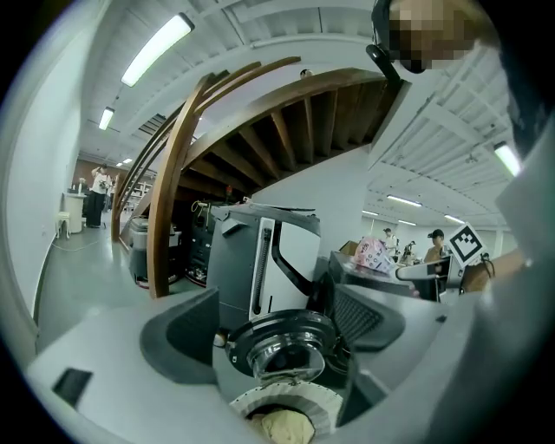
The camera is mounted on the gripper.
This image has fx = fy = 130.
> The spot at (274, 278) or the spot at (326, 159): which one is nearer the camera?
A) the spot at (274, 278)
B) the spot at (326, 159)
A
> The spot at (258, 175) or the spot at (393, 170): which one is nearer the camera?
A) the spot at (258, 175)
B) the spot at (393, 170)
A
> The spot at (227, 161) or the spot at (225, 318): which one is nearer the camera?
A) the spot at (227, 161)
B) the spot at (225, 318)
B
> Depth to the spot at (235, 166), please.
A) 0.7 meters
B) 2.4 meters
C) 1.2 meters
C
